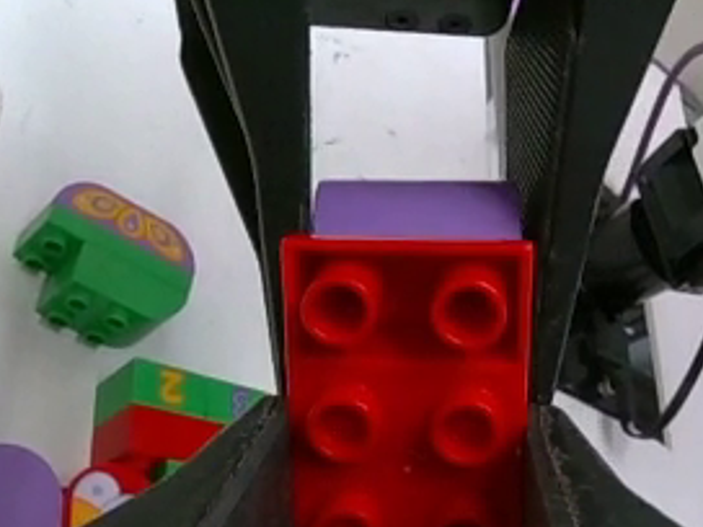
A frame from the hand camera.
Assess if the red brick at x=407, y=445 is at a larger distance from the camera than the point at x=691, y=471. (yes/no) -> No.
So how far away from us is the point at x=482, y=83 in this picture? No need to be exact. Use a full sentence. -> In camera coordinates, the point at x=482, y=83 has a depth of 0.72 m.
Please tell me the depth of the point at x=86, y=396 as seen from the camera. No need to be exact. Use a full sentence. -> The point at x=86, y=396 lies at roughly 0.41 m from the camera.
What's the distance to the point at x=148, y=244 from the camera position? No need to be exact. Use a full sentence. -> In camera coordinates, the point at x=148, y=244 has a depth of 0.42 m.
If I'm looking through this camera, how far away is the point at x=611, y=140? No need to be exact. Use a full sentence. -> The distance between the lens and the point at x=611, y=140 is 0.14 m.
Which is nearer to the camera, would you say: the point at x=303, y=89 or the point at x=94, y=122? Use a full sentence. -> In this photo, of the point at x=303, y=89 and the point at x=94, y=122, the one closer to the camera is the point at x=303, y=89.
